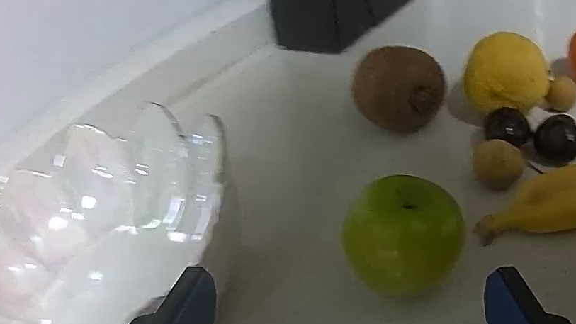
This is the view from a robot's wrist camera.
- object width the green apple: 48 millimeters
